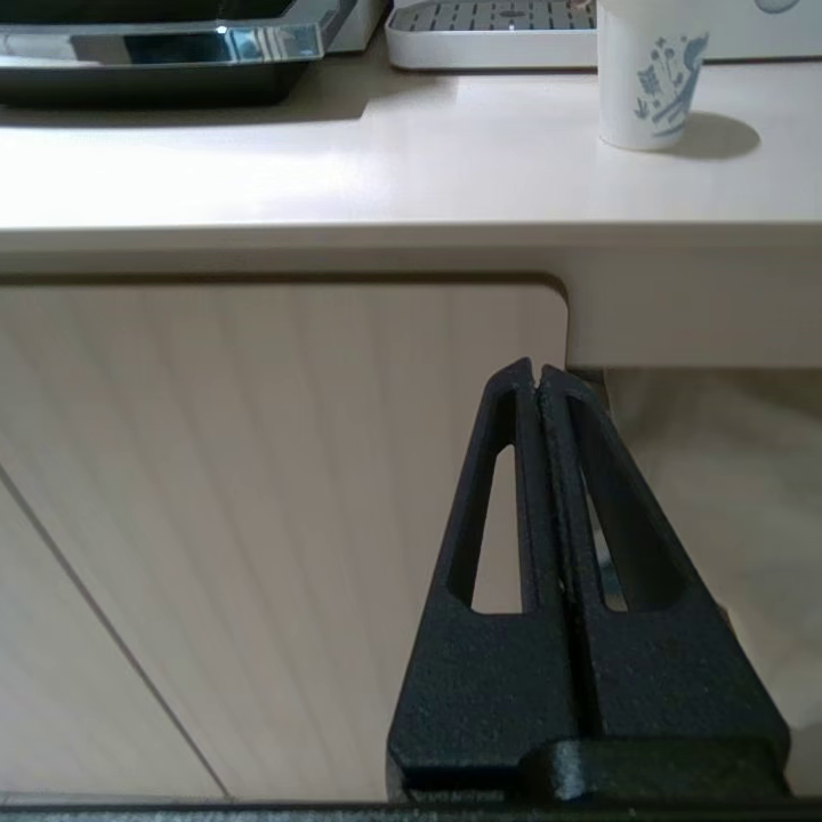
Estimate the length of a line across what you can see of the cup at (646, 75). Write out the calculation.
Real size ≈ 5.7 cm
Endpoints: (598, 75), (698, 75)
Size in the image = 698 - 598 = 100 px
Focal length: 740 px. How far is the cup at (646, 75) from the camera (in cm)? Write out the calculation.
Distance from the camera = focal length · real size / size in the image = 740 · 5.7 / 100 = 42.2 cm
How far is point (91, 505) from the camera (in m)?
0.57
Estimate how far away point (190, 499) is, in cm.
55.7
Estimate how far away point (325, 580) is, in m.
0.62
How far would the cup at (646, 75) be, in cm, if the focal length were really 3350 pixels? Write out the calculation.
Distance from the camera = focal length · real size / size in the image = 3350 · 5.7 / 100 = 190.9 cm
